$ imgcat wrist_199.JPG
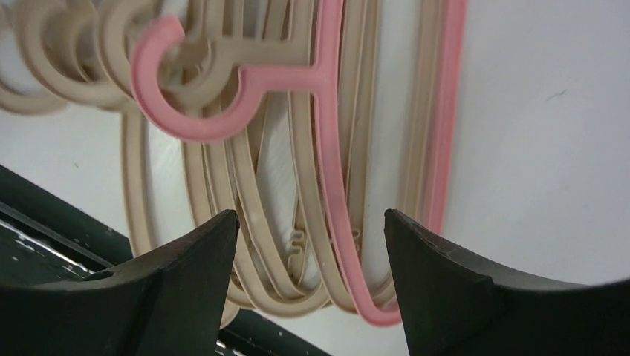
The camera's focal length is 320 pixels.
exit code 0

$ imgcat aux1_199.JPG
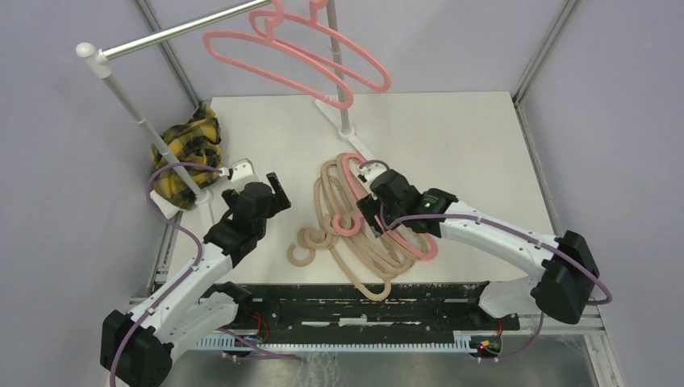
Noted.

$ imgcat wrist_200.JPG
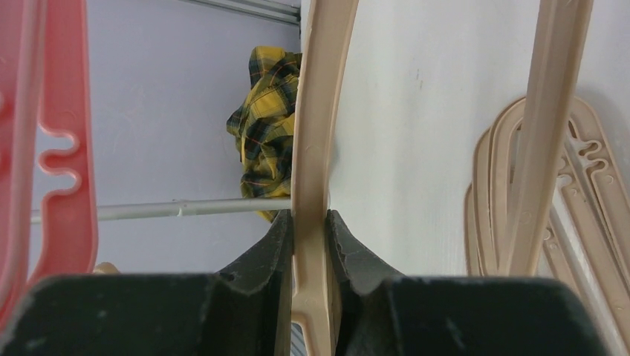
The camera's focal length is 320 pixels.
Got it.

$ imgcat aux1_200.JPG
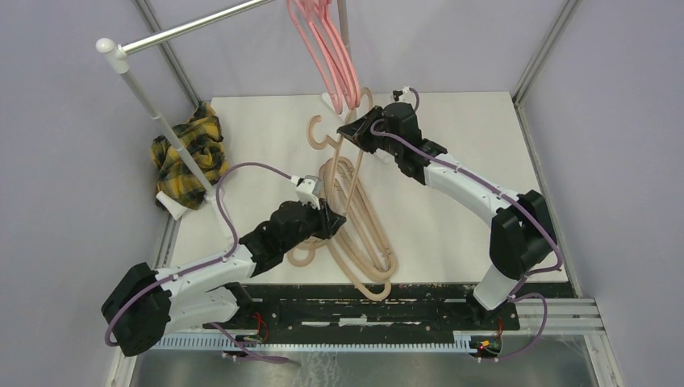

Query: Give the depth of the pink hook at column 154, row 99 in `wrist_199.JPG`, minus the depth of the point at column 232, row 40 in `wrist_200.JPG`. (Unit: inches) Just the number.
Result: -19.7
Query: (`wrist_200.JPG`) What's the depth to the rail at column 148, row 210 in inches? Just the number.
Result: 18.5
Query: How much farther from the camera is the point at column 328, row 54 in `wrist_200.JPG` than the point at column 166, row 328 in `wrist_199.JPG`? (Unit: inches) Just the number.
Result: 1.5
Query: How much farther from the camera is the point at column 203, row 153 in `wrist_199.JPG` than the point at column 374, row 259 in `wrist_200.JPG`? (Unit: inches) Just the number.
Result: 6.6
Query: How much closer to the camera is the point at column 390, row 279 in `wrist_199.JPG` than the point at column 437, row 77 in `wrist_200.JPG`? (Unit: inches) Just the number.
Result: 3.4
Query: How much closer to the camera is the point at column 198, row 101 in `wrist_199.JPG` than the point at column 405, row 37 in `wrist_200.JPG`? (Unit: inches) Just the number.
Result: 8.3
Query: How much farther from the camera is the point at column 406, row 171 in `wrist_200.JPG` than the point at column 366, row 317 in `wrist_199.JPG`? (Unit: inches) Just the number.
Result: 5.8
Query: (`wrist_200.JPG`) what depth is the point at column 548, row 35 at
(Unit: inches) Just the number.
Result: 5.3
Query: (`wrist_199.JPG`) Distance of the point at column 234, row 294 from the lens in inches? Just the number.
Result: 11.0
